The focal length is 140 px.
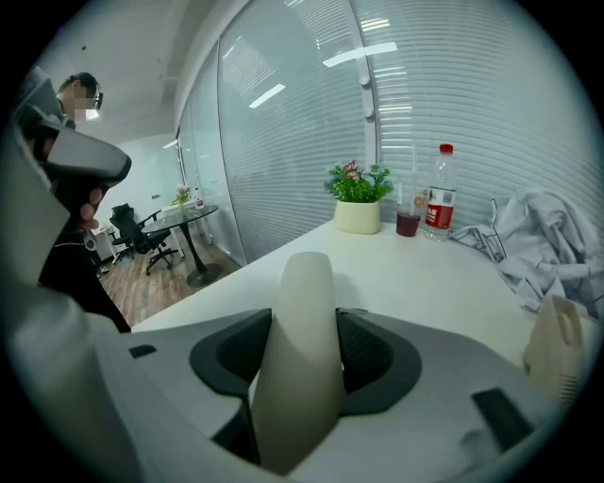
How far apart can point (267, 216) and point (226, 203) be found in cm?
66.2

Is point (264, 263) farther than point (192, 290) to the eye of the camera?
No

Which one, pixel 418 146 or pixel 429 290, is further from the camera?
pixel 418 146

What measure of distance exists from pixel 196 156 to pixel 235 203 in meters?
1.17

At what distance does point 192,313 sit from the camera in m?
0.15

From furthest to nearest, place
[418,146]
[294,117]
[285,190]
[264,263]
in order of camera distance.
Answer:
[285,190]
[294,117]
[418,146]
[264,263]

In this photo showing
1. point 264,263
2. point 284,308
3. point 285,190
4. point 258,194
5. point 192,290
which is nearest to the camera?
point 284,308

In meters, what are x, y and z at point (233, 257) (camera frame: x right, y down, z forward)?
(-0.879, 0.219, 1.686)

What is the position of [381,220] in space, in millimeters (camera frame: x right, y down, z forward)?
(257, -64, 429)

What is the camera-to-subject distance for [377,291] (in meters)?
0.17

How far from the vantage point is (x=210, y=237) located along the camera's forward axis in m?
2.25

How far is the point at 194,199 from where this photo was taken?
1301mm

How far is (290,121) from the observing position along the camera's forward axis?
50.4 centimetres

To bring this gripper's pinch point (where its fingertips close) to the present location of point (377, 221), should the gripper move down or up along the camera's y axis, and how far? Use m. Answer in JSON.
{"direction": "up", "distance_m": 0.100}

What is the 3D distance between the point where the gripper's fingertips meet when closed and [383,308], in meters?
0.12

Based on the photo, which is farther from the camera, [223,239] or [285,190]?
[223,239]

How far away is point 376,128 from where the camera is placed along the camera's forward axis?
1.075 ft

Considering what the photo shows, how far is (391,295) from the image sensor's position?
0.540 feet

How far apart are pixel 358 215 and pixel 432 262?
193mm

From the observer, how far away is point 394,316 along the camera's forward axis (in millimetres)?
136

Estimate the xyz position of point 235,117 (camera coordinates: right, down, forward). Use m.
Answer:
(-0.448, -0.812, 0.715)

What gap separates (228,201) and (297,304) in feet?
4.31

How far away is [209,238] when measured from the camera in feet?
7.41

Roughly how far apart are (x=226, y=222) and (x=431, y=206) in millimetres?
1621

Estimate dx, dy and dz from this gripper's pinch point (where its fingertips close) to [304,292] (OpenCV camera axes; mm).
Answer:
(8, -10, 5)

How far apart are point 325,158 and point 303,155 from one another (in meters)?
0.11

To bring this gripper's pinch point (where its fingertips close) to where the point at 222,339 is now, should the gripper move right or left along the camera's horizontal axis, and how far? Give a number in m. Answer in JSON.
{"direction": "left", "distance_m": 0.032}
